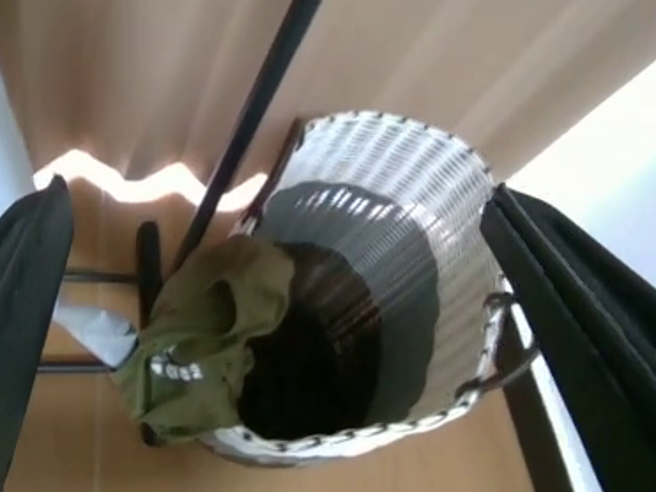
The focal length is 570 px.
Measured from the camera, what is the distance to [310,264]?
0.990 metres

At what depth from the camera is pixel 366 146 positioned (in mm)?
844

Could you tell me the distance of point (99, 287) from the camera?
36.62 inches

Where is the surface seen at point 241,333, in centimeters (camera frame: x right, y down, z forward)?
(-8.0, 8.0, 52.7)

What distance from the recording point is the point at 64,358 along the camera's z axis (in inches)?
32.86

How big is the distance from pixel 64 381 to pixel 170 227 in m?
0.343

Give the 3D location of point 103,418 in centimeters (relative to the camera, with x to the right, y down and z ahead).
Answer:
(-33.9, 26.2, 83.6)

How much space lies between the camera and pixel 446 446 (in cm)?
111.5

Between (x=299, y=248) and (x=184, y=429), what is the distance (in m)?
0.470

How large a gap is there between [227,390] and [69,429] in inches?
16.42

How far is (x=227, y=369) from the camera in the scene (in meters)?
0.532

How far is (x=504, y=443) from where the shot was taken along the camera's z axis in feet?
3.865

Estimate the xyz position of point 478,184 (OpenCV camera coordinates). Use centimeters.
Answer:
(20.3, -8.5, 82.7)

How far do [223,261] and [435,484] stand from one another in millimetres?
730

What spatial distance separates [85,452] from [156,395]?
0.361m

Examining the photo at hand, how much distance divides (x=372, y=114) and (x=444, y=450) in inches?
25.75

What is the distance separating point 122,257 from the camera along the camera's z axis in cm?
97.7

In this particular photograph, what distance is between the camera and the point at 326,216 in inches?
37.14
